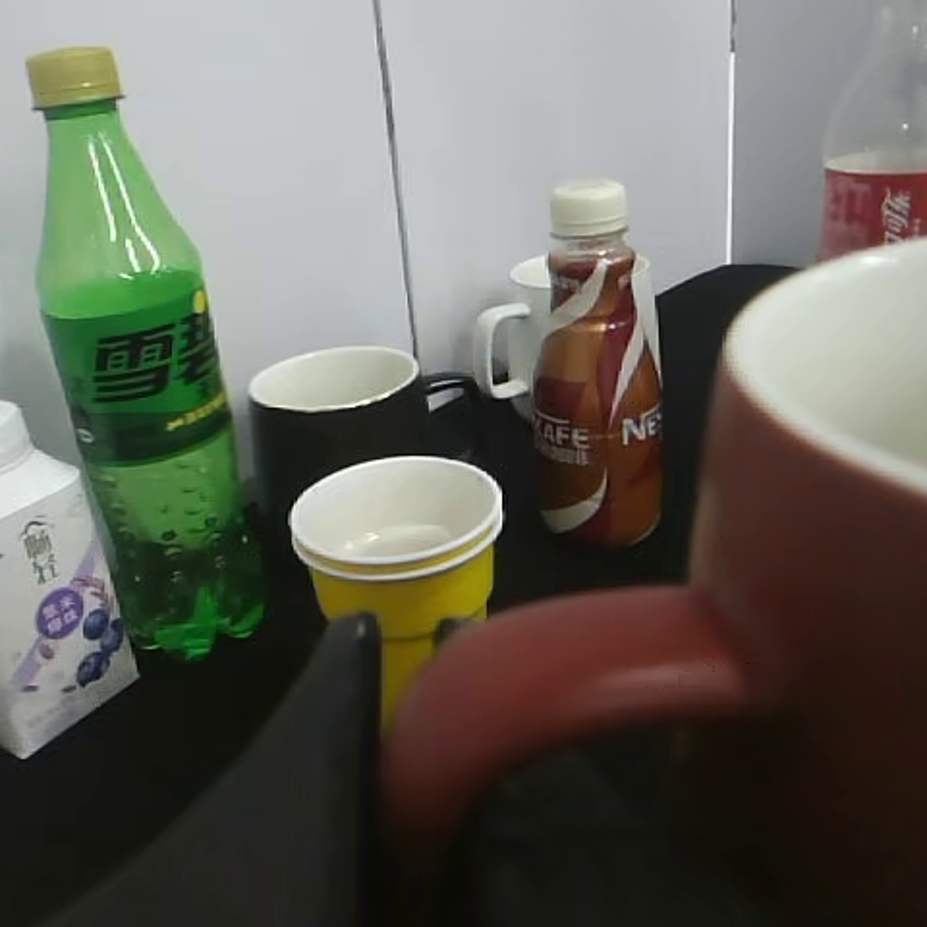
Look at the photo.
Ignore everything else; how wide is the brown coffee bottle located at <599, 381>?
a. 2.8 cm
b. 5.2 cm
b
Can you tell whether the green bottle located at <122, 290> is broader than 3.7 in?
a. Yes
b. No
b
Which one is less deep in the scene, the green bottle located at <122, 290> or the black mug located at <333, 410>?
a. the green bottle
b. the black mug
a
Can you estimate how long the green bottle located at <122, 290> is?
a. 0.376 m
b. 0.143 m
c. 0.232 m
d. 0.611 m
c
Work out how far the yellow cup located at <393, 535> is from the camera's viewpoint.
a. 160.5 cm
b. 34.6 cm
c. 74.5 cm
b
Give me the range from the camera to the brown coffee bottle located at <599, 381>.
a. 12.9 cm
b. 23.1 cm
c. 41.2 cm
c
